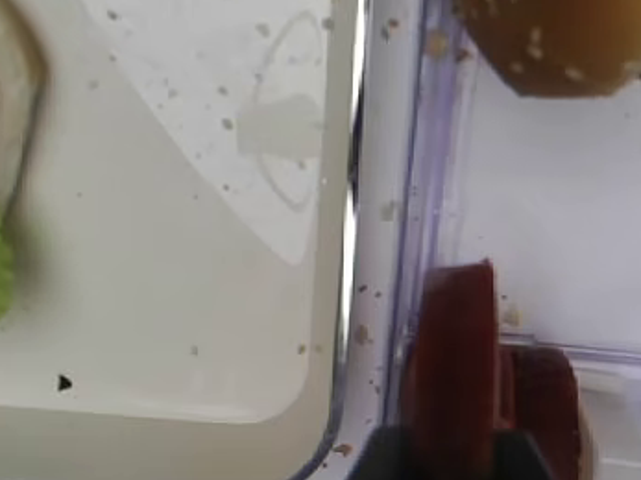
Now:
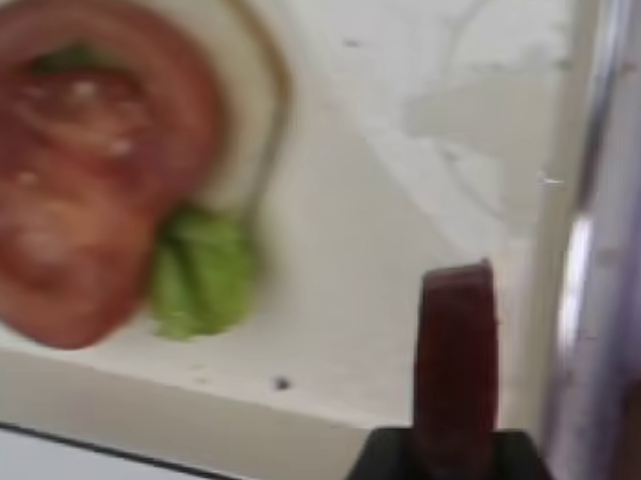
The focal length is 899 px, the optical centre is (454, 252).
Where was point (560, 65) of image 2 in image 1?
[319, 25]
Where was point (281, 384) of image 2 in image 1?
[64, 383]
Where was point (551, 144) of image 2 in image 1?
[320, 104]
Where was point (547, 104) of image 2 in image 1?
[311, 64]
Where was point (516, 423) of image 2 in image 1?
[318, 389]
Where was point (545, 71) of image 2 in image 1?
[305, 31]
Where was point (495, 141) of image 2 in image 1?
[264, 105]
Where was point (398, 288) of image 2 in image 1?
[181, 266]
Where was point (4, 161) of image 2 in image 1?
out of view
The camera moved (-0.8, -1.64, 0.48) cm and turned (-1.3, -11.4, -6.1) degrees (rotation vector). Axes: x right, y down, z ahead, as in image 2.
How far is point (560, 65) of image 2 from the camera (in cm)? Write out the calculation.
Same point in image 1: (319, 25)
Lens distortion: small
With the camera's turn undone = (319, 25) rotated by (1.3, 11.4, 6.1) degrees = (524, 1)
Disparity in y = 1 − 65 = -64 px
Pixels from centre = 1 − 252 = -251 px
Depth = (focal length × move down − pixels from centre × move ahead) ÷ disparity = (899 × (-1.64) − (-251) × 0.48) ÷ (-64) = (-1474.36 − (-120.48)) ÷ (-64) = -1353.88 ÷ (-64) = 21.2 cm
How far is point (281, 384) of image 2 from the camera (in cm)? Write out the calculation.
Same point in image 1: (64, 383)
Lens distortion: small
With the camera's turn undone = (64, 383) rotated by (1.3, 11.4, 6.1) degrees = (253, 324)
Disparity in y = 324 − 384 = -60 px
Pixels from centre = 324 − 252 = 72 px
Depth = (focal length × move down − pixels from centre × move ahead) ÷ disparity = (899 × (-1.64) − 72 × 0.48) ÷ (-60) = (-1474.36 − 34.56) ÷ (-60) = -1508.92 ÷ (-60) = 25.1 cm
